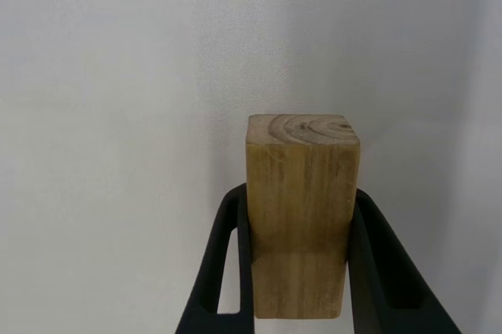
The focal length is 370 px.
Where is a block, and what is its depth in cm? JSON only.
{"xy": [301, 208], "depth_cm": 10.5}
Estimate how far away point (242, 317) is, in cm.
7.6
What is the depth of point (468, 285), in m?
0.151
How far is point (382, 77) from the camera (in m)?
0.126
